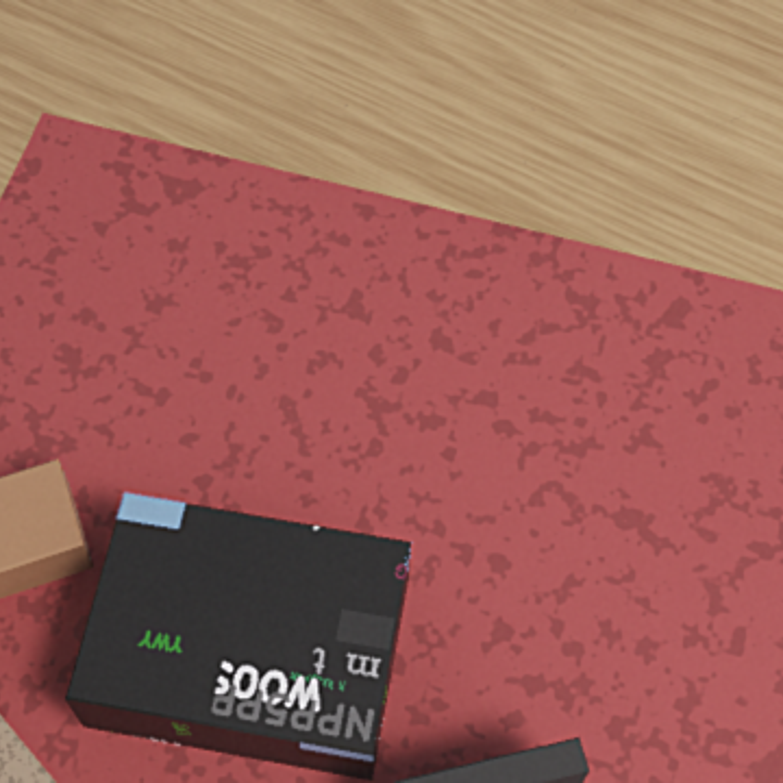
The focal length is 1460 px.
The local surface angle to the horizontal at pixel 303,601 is 0°.
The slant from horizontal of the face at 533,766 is 0°.
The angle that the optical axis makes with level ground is 62°.
